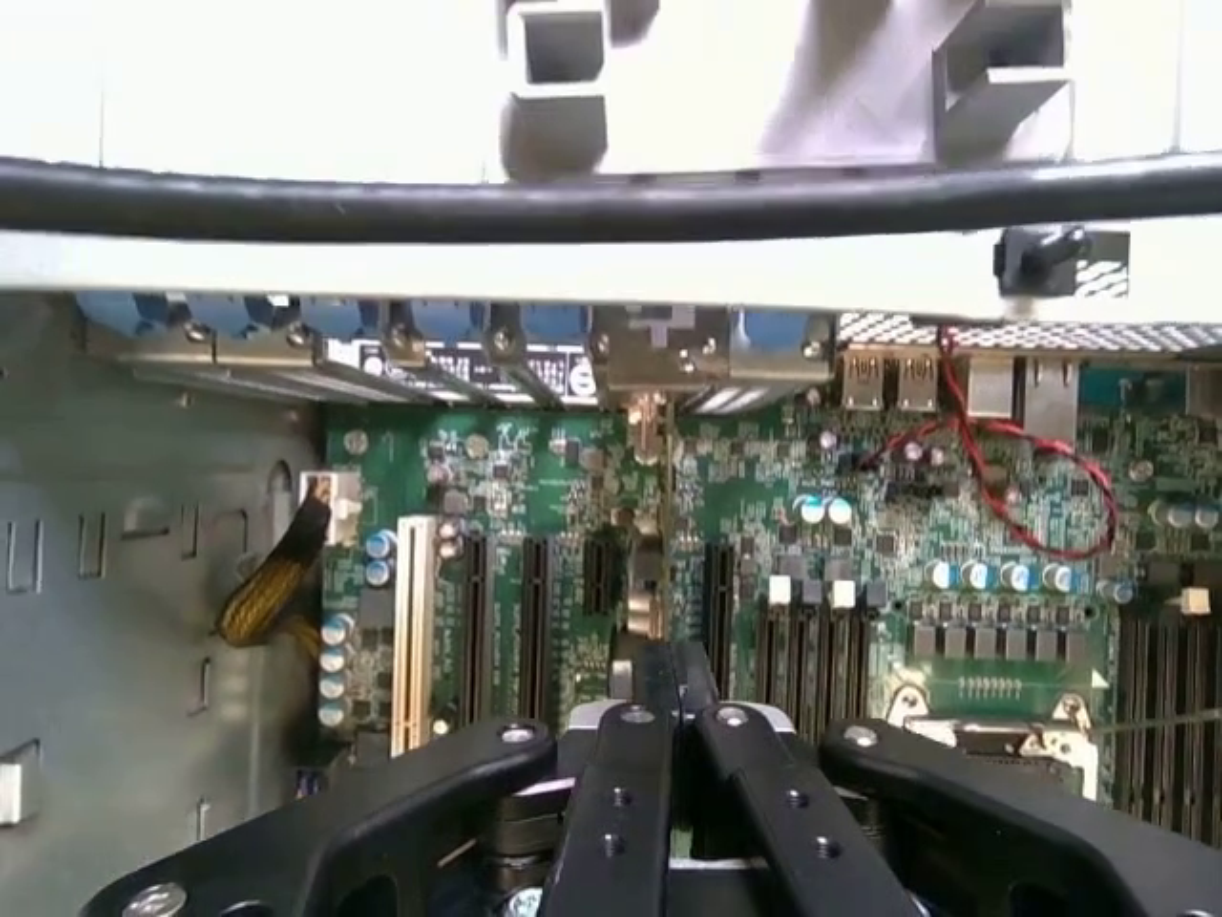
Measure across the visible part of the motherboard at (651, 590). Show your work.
Actual size: about 29.1 cm
Opposite edges: (326, 581), (1209, 607)
Size in pixels = sqrt((1209 - 326)^2 + (607 - 581)^2) = 883 px
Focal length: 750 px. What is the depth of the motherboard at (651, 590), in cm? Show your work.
Depth = focal length * actual size / size in pixels = 750 * 29.1 / 883 = 24.7 cm
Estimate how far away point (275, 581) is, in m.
0.193
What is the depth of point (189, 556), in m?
0.194
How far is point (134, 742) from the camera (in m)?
0.174
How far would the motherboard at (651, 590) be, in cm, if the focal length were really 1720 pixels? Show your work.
Depth = focal length * actual size / size in pixels = 1720 * 29.1 / 883 = 56.7 cm
